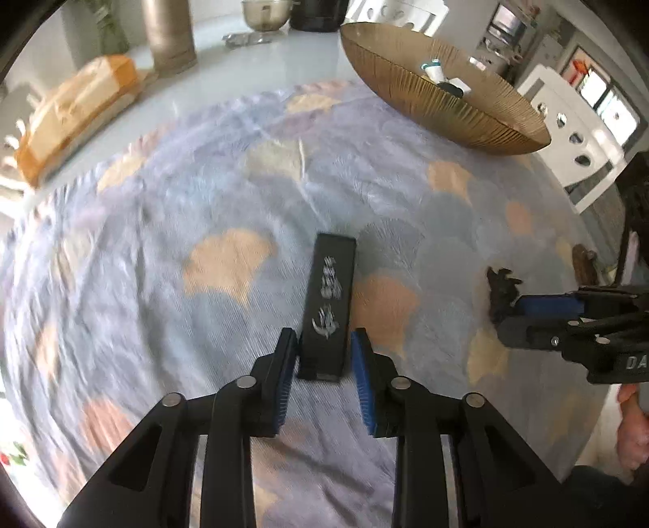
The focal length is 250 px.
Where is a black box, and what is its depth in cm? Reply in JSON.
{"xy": [327, 309], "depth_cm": 12.3}
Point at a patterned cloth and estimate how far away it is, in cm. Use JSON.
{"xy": [162, 228], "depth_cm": 13.8}
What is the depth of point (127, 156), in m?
0.158
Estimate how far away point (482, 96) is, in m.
0.235
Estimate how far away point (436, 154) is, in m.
0.198
